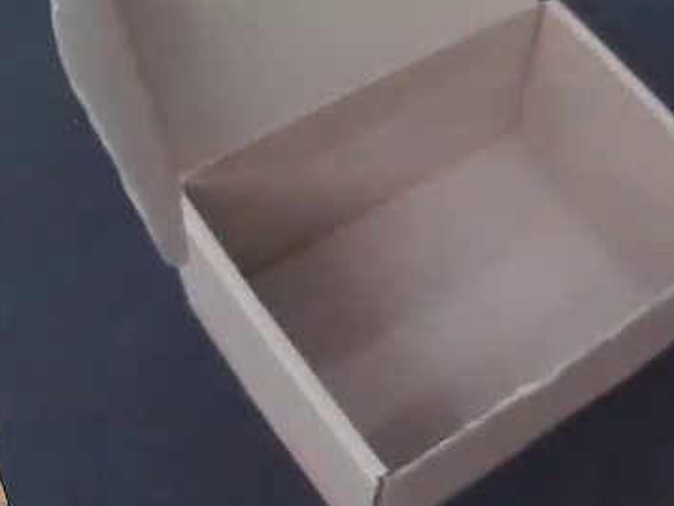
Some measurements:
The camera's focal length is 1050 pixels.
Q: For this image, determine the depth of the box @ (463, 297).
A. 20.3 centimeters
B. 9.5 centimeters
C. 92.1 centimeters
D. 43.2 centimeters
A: D
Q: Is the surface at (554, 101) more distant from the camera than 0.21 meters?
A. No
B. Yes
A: B
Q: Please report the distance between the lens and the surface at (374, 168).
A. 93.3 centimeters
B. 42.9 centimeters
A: B
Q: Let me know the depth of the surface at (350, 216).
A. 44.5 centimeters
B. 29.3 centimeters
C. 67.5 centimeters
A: A
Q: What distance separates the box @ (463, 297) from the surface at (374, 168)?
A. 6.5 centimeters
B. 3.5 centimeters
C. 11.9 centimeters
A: A
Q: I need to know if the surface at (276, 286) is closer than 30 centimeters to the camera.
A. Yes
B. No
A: B
